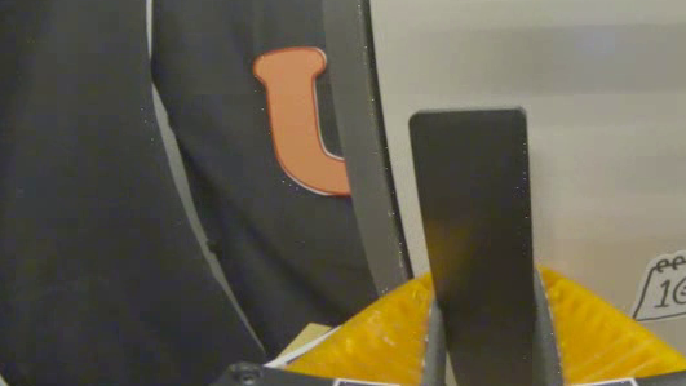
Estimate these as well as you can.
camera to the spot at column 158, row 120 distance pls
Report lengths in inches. 37.5in
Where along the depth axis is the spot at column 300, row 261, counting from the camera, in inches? 37.6in
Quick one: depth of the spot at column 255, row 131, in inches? 34.3in
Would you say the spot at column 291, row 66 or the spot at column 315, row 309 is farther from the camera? The spot at column 315, row 309
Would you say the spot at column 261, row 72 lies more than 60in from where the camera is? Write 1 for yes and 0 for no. 0
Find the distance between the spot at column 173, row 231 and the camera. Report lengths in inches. 39.7in
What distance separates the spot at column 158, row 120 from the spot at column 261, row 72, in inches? 13.5in
